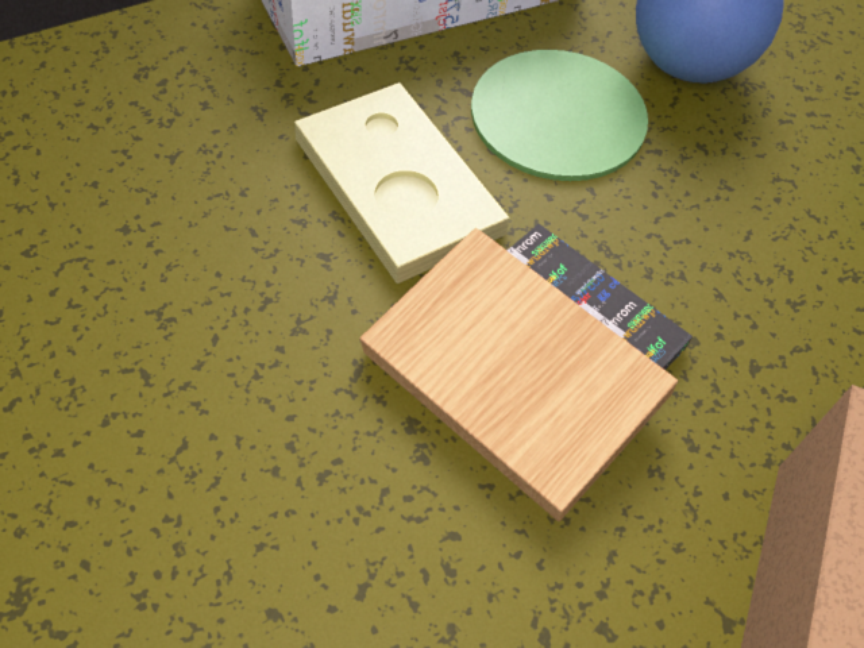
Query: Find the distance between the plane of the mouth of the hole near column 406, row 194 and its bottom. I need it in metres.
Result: 0.004
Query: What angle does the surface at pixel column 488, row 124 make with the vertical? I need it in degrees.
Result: 90
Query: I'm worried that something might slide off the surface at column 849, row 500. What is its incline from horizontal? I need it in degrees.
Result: 0
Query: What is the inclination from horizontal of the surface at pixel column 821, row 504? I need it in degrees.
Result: 90
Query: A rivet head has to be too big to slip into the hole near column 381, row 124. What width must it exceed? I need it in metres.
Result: 0.016
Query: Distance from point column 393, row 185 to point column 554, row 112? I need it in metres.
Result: 0.102
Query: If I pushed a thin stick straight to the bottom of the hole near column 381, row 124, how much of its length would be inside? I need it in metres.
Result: 0.004
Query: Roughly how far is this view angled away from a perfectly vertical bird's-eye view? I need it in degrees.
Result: 33
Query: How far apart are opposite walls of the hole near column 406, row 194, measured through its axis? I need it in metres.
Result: 0.030
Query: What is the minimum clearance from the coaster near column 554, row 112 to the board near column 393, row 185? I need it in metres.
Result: 0.023
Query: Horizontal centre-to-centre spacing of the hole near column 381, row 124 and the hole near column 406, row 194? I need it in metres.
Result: 0.047
